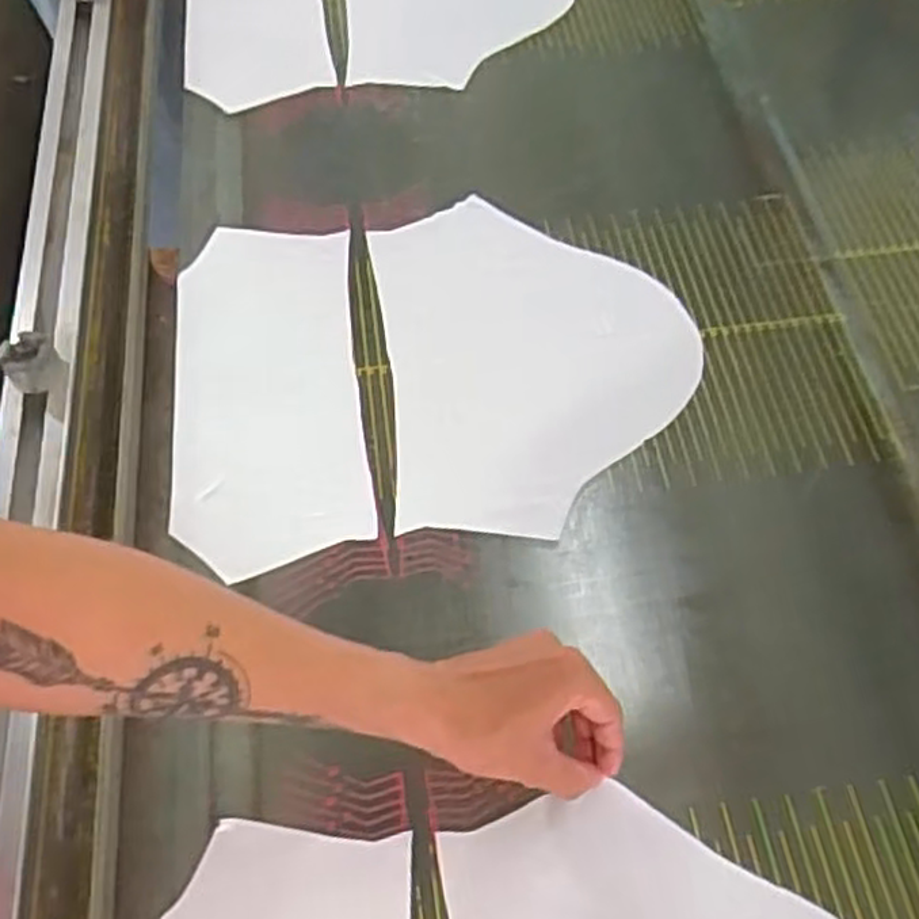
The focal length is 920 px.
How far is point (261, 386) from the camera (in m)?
0.726
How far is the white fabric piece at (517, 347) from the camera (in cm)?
73.0
